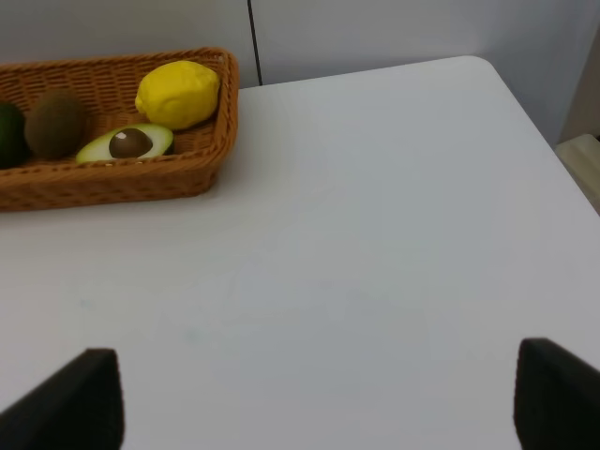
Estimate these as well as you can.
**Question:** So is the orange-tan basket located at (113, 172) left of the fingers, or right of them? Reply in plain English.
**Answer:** To center on the orange-tan basket located at (113, 172), the arm must translate left.

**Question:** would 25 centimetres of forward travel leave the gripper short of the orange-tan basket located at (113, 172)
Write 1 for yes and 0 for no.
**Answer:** 1

